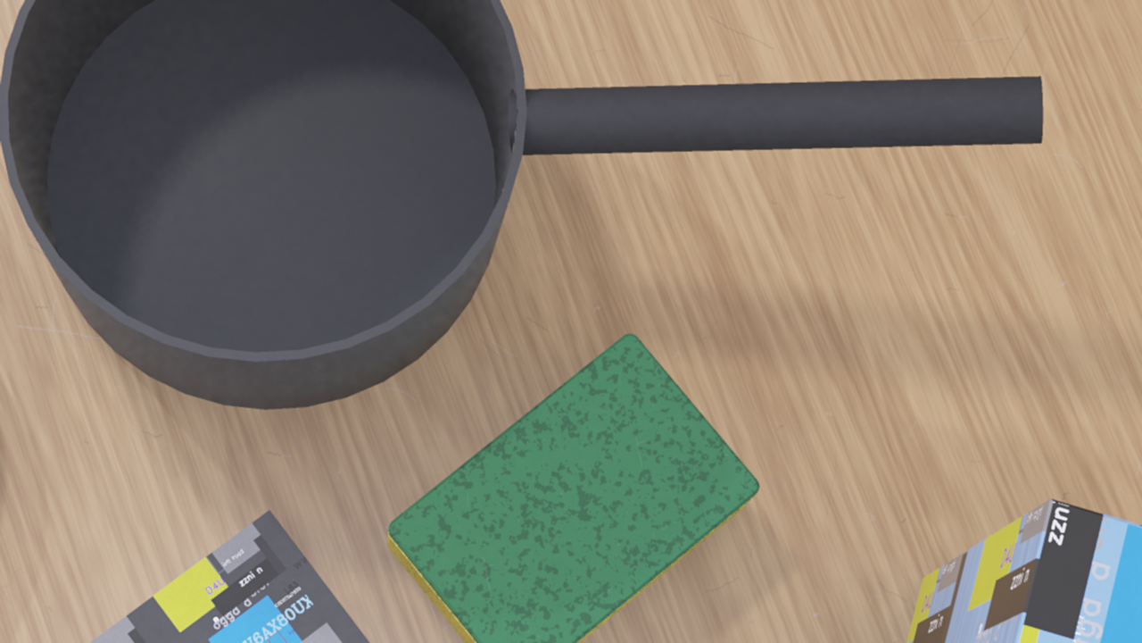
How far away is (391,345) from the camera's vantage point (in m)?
0.897

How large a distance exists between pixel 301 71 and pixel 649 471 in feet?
0.641

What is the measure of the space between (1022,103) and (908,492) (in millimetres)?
164

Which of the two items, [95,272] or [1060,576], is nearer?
[1060,576]

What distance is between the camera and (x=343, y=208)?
3.181 ft

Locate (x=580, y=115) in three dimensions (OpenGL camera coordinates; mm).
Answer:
(3, 67, -886)

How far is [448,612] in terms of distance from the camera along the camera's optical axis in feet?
3.023

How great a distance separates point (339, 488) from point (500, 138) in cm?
13.4

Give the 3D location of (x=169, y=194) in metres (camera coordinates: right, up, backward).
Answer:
(-0.142, 0.045, -0.966)

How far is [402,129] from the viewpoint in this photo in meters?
0.978

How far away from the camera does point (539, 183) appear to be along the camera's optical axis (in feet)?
3.220

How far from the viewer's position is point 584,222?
3.214ft

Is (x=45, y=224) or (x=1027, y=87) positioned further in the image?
(x=45, y=224)

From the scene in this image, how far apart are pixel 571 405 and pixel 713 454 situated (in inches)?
2.01

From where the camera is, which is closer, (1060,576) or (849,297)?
(1060,576)

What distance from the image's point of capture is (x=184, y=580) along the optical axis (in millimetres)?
906

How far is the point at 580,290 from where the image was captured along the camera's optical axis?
97.4 centimetres

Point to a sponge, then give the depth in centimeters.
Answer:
[573,506], 91.9 centimeters
